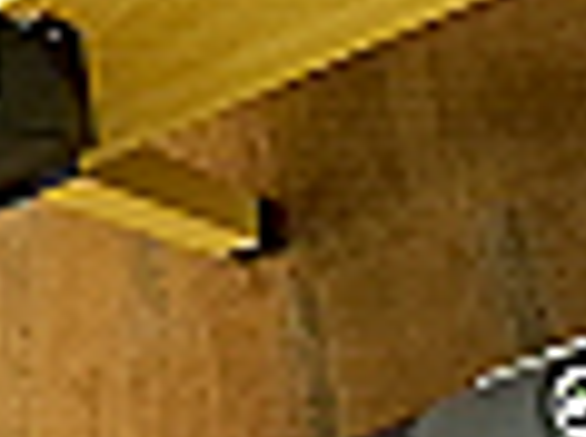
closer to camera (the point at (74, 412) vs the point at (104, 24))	the point at (104, 24)
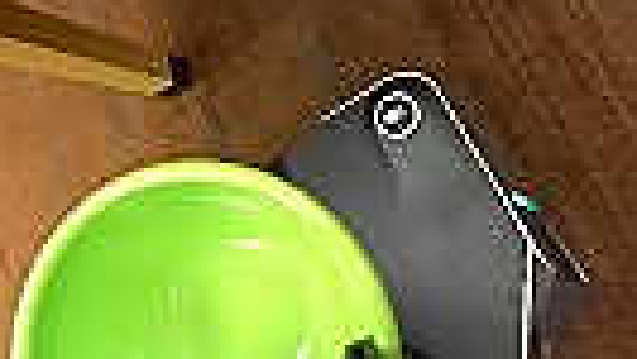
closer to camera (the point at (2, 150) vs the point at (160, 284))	the point at (160, 284)
